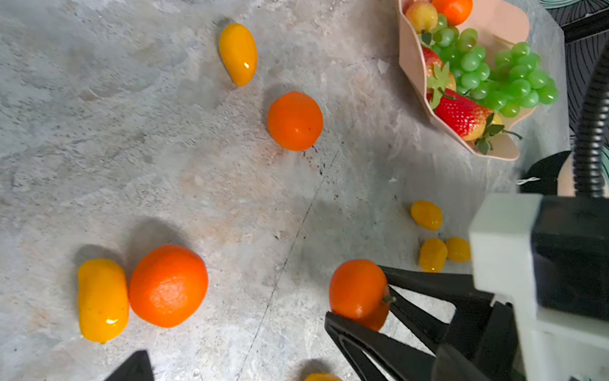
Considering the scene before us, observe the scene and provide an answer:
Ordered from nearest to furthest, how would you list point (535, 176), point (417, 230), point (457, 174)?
point (417, 230) < point (457, 174) < point (535, 176)

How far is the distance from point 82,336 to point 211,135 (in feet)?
0.43

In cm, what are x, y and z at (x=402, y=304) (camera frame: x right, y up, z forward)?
(6.5, -7.0, 23.1)

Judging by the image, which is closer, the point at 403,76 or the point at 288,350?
the point at 288,350

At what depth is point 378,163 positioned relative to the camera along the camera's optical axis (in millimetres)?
328

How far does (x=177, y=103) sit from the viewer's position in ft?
0.71

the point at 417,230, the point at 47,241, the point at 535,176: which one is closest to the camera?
the point at 47,241

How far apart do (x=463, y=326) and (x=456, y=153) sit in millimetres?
256

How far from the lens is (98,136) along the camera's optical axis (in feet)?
0.62

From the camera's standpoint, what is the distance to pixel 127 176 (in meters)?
0.20

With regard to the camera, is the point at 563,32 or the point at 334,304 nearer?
the point at 334,304

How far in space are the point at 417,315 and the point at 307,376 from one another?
3.86 inches

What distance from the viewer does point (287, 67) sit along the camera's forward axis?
0.884 feet

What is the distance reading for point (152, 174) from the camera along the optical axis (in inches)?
8.07

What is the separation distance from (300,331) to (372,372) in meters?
0.07

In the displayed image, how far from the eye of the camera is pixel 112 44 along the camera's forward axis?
19.4cm

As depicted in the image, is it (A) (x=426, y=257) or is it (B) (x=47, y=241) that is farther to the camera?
(A) (x=426, y=257)

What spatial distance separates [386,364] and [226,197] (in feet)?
0.45

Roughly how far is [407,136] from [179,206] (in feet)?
0.81

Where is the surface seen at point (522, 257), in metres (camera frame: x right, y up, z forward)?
(0.075, -0.021, 0.119)

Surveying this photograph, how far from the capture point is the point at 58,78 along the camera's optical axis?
0.583ft

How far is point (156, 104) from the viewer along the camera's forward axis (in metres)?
0.21

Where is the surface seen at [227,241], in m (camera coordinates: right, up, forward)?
(-0.053, -0.032, 0.232)
